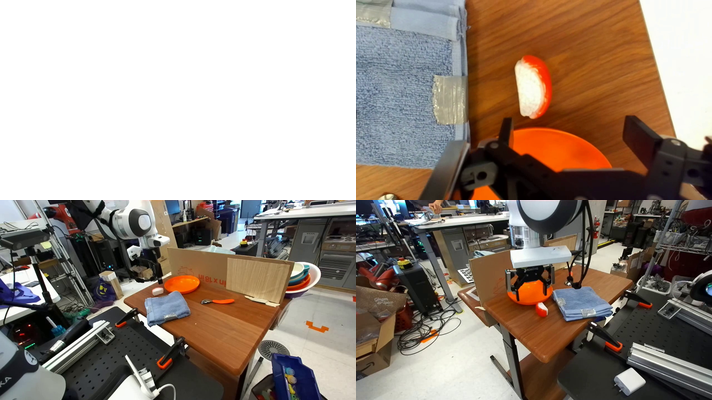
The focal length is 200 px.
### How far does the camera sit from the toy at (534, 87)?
17.7 centimetres, roughly.

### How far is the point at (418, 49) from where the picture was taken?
17.3 centimetres, roughly.

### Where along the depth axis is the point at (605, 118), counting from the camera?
The point at (605, 118) sits about 22.4 centimetres away.

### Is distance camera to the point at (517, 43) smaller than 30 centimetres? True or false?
true

